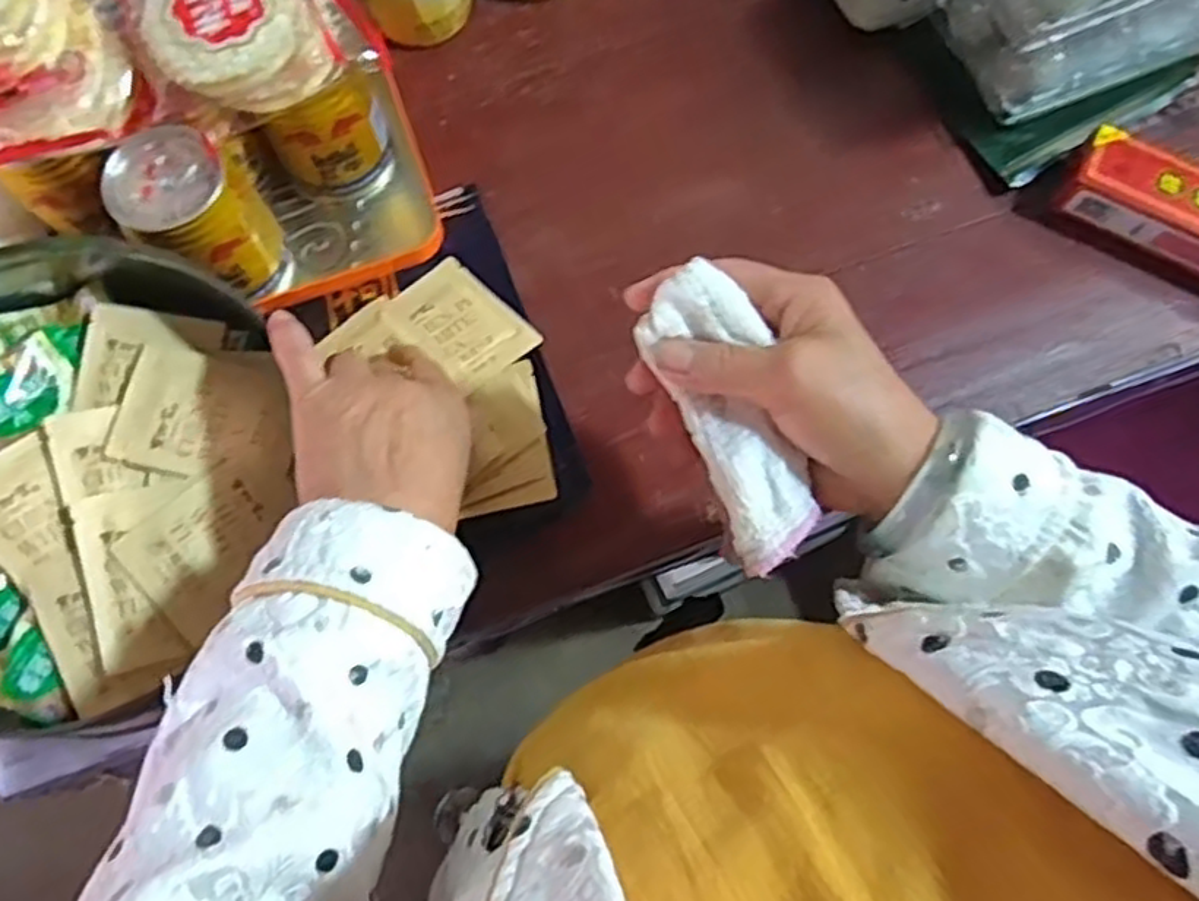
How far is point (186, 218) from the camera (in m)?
0.423
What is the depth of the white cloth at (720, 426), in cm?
33.1
